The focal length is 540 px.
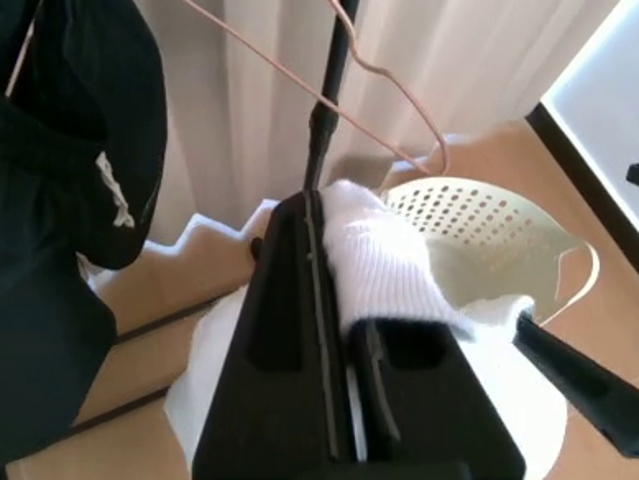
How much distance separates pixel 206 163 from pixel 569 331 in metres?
1.052

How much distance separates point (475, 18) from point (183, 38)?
61.8cm

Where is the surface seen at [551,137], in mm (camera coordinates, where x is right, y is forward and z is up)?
(711, 1715, 319)

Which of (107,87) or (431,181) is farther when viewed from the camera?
(431,181)

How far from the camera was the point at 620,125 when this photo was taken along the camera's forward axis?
148.8 centimetres

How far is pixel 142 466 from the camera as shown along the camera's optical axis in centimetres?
120.9

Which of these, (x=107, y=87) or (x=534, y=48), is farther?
(x=534, y=48)

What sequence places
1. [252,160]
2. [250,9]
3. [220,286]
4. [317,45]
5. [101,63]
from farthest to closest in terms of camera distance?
1. [220,286]
2. [252,160]
3. [317,45]
4. [250,9]
5. [101,63]

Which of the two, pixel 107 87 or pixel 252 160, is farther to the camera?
pixel 252 160

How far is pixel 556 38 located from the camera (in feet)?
4.443

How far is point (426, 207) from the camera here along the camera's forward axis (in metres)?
1.364

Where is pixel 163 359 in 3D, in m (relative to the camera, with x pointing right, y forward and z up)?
(-0.388, 1.316, -0.294)

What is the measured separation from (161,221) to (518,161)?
1.104m

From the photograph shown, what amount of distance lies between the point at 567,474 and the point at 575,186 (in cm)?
82.8

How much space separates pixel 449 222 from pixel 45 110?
3.641 ft

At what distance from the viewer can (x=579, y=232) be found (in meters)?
1.625

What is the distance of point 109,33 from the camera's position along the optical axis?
545 mm

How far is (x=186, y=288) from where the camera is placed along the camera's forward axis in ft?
4.594

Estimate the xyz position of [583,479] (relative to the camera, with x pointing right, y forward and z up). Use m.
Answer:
(0.626, 1.334, -0.569)

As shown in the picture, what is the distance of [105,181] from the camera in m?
0.534

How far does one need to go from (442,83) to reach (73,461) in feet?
4.007

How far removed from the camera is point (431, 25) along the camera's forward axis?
1061 mm

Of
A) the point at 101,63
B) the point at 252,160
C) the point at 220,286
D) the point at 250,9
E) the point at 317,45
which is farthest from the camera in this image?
the point at 220,286
